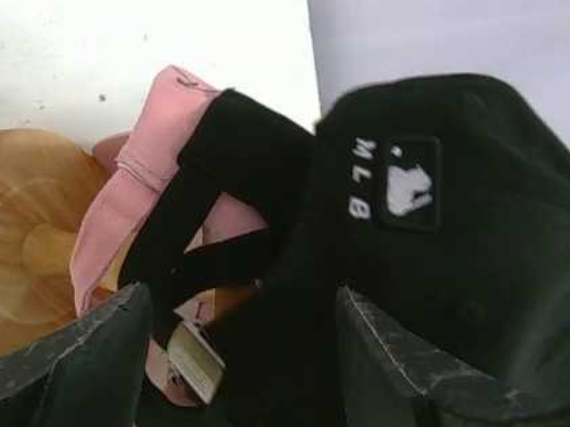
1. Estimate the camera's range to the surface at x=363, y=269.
17.3 cm
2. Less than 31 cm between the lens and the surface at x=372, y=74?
no
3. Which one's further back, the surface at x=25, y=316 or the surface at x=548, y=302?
the surface at x=25, y=316
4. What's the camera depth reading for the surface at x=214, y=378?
17.8 cm
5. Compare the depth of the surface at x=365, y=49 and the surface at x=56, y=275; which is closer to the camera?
the surface at x=56, y=275
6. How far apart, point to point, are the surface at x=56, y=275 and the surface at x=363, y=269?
23.0 cm
